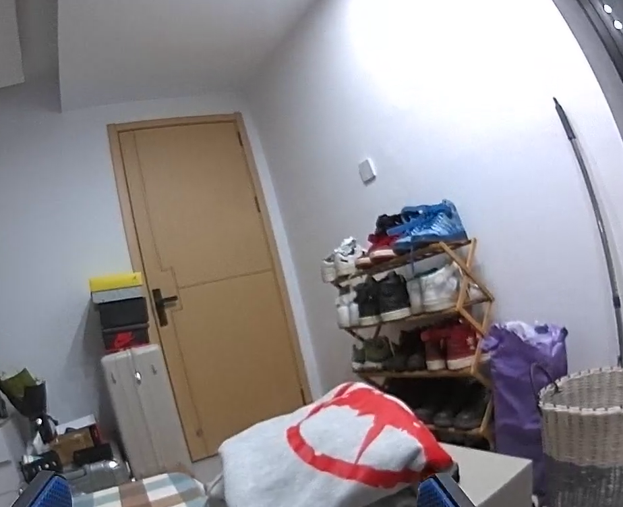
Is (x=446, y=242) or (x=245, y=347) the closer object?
(x=446, y=242)

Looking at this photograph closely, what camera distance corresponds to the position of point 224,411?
7.004 feet

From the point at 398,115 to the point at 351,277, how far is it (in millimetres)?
714

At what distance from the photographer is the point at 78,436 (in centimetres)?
132.2

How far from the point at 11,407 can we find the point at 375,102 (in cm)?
215.6

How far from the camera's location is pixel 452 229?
135.5 cm

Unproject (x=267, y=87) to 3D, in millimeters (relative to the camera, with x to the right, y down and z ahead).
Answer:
(-238, -1060, 2482)

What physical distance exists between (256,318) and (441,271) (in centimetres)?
134.7

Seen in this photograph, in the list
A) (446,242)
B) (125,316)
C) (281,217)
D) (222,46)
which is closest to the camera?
(446,242)

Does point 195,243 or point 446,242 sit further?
point 195,243

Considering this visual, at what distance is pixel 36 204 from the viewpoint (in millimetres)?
1868

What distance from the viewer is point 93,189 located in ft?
6.736

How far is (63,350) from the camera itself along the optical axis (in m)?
1.770

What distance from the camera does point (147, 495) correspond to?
69.2 centimetres

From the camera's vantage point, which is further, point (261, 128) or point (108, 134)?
point (261, 128)

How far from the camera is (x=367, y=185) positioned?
1894 millimetres

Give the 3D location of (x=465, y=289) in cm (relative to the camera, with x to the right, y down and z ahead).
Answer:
(49.4, 9.5, 126.9)

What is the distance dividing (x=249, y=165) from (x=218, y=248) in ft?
1.994

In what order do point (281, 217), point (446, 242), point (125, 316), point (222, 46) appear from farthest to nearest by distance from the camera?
point (281, 217), point (222, 46), point (125, 316), point (446, 242)

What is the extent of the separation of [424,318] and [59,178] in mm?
1947

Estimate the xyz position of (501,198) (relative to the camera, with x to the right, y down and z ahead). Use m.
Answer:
(0.648, -0.216, 1.319)

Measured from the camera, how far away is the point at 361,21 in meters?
1.706

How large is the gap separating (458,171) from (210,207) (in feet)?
4.757
